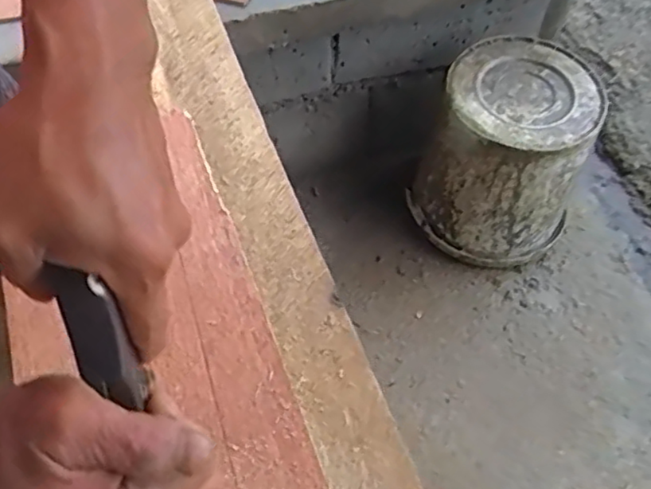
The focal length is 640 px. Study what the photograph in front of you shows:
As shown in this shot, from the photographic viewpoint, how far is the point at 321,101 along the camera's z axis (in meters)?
1.148

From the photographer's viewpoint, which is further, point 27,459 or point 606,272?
point 606,272

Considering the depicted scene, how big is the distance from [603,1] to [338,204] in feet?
2.542

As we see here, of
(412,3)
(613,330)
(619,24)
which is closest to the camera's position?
(412,3)

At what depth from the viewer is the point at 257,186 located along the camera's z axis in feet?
1.997

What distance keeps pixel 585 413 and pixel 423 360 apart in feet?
0.883

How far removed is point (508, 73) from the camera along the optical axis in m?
1.034

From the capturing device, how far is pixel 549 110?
3.172 feet

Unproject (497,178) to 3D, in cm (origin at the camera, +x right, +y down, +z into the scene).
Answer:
(26.7, -10.2, 99.5)

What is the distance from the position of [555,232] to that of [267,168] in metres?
0.756

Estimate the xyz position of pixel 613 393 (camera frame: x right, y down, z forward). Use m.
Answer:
(0.471, 0.244, 1.047)

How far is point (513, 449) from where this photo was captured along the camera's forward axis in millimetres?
993

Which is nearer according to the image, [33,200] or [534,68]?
[33,200]

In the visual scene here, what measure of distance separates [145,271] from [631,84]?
1334mm

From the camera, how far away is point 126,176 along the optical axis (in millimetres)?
252

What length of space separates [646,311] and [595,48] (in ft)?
2.062

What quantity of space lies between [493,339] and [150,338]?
0.913 meters

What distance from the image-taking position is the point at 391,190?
1.219m

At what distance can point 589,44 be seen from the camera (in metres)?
1.420

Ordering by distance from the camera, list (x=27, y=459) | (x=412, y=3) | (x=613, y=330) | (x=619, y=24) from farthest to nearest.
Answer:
(x=619, y=24)
(x=613, y=330)
(x=412, y=3)
(x=27, y=459)

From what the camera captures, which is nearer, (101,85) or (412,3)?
(101,85)

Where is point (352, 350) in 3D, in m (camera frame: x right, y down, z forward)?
(0.022, 0.085, 0.514)

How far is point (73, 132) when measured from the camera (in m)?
0.240
